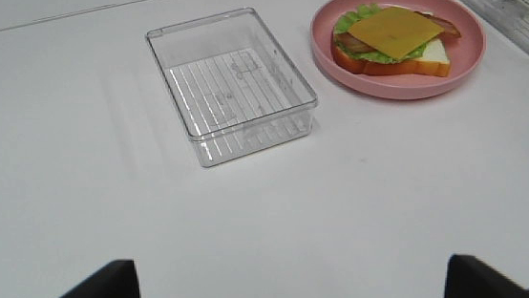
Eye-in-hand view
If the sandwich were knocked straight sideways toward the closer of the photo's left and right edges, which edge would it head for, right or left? right
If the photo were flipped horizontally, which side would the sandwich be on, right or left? left
